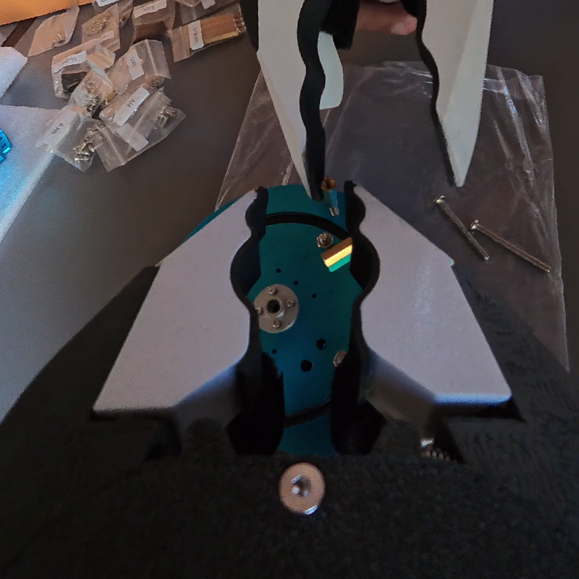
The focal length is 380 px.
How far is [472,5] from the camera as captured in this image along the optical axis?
101 mm

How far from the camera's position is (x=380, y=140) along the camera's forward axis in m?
0.20

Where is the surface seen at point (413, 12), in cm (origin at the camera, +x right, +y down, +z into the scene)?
(5.0, -11.0, 13.2)

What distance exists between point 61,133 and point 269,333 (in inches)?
8.78

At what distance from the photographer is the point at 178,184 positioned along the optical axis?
9.10 inches

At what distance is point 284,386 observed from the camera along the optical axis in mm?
154

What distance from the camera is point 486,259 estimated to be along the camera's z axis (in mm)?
166

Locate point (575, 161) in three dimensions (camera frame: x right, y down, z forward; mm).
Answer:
(137, -61, 165)

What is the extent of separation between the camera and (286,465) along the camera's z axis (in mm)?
57

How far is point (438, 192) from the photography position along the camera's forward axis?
0.18 metres

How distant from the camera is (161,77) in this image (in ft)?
0.85

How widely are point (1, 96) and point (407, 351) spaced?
388 millimetres

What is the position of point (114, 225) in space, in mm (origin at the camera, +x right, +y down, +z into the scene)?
(-107, -42, 236)

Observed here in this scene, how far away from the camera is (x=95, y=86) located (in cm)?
27.3
